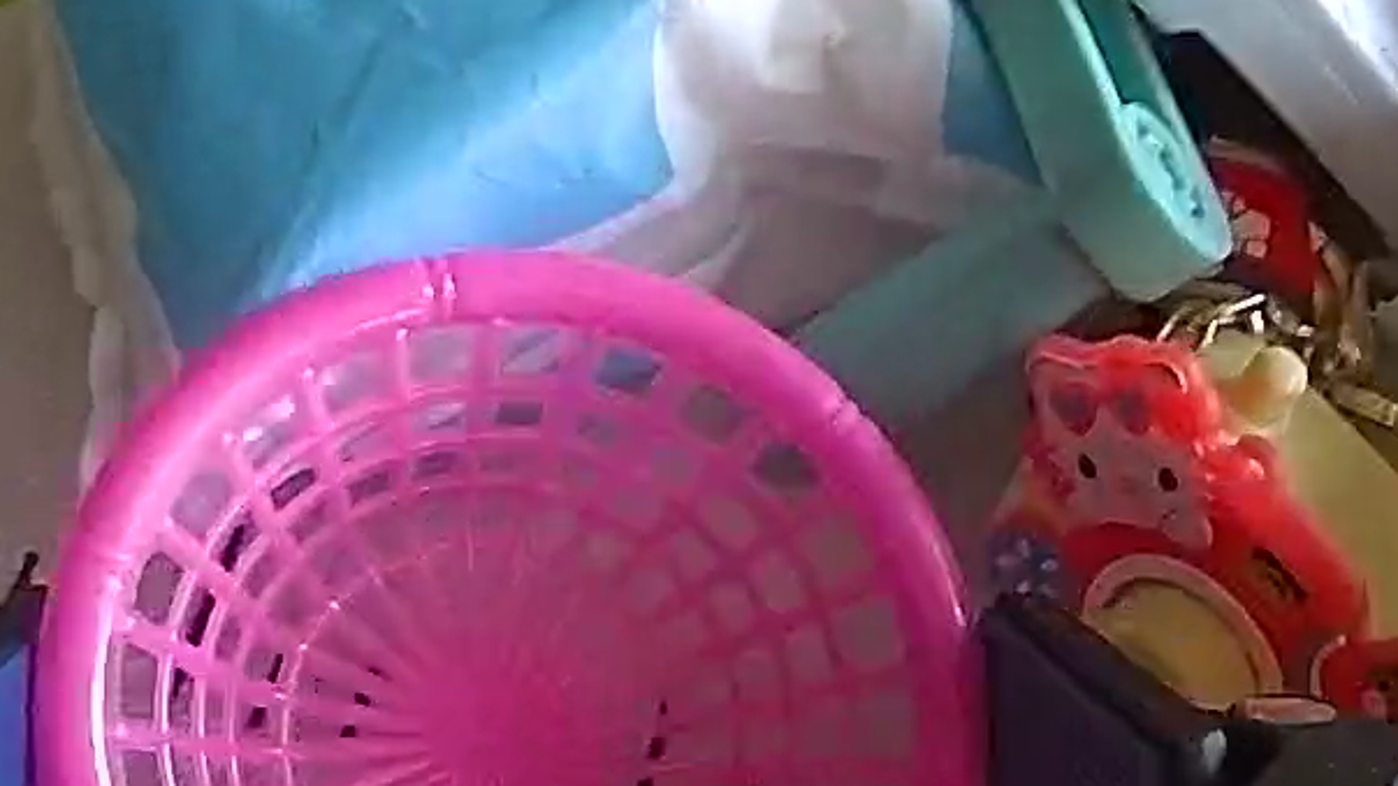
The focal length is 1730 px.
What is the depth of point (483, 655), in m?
0.129
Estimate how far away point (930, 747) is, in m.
0.119
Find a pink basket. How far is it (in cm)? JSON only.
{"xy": [508, 675], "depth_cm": 12.8}
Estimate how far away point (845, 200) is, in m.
0.180
